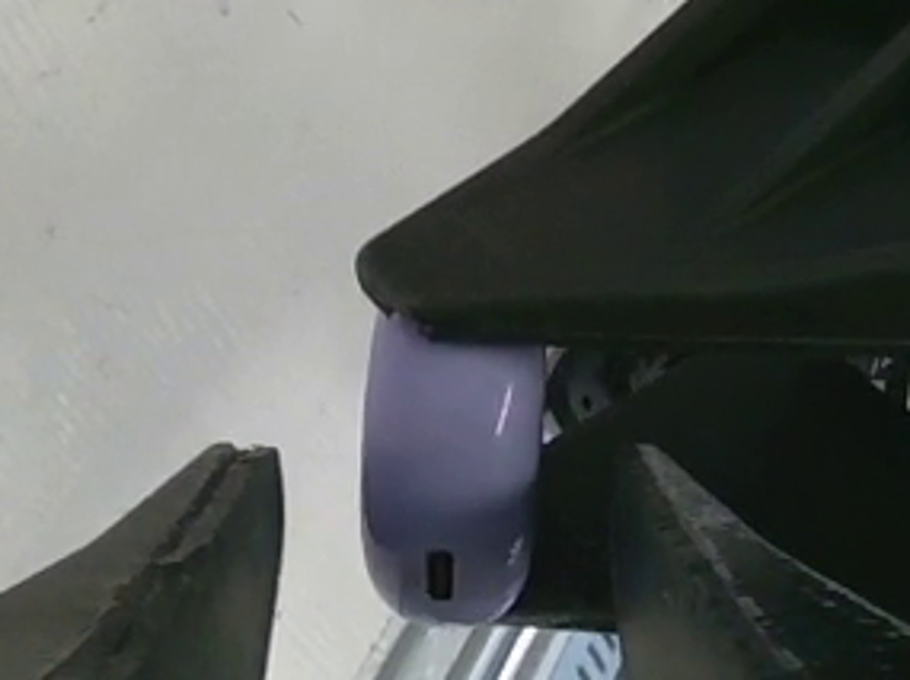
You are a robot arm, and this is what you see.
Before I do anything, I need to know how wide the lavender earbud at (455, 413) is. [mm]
The lavender earbud at (455, 413): about 19 millimetres.

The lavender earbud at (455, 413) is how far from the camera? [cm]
It's 13 centimetres away.

